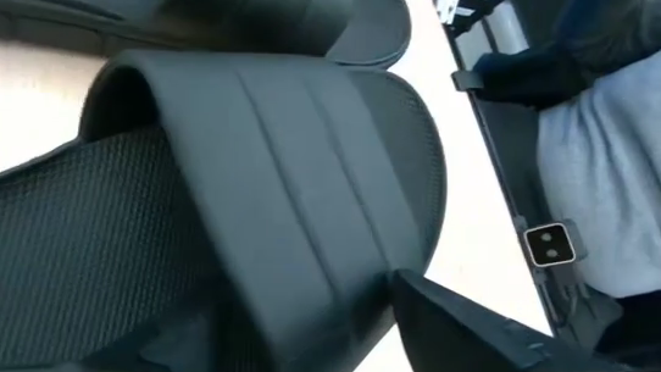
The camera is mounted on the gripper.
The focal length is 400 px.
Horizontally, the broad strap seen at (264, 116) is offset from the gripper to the left.
